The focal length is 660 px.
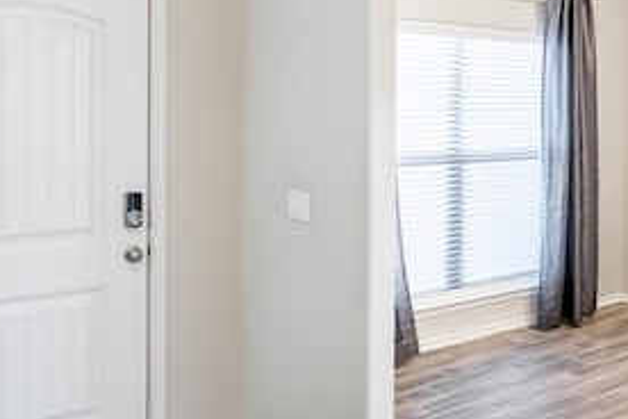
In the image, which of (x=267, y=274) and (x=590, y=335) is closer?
(x=267, y=274)

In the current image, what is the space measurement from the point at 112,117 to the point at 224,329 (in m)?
1.06

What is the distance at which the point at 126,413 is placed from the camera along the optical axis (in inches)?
117

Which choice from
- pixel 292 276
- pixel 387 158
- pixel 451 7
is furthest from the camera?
pixel 451 7

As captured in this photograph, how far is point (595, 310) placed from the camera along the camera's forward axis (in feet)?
16.4

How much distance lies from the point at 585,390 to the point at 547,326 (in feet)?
3.36

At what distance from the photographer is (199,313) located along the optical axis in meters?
3.06

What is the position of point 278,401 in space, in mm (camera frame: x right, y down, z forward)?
(-127, 766, 2917)

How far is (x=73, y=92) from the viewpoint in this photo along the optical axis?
2.66 m

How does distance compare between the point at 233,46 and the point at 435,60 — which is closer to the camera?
the point at 233,46

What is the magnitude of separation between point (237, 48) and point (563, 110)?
2.65 metres

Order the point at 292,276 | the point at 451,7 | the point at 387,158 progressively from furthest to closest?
the point at 451,7, the point at 292,276, the point at 387,158

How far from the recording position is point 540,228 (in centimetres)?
476

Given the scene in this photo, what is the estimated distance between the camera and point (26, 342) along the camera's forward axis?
2747 millimetres

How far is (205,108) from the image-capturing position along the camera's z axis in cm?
293

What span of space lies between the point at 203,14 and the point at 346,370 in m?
1.59

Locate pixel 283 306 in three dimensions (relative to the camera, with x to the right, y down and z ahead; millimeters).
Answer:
(-111, 376, 2833)

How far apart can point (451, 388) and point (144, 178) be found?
210cm

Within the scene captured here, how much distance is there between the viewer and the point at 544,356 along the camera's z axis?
426cm

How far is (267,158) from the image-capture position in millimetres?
2864

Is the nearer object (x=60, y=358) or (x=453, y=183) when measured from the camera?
(x=60, y=358)

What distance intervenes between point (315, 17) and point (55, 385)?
1743 mm

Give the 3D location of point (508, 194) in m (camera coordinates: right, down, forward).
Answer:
(1.40, -0.12, 4.64)
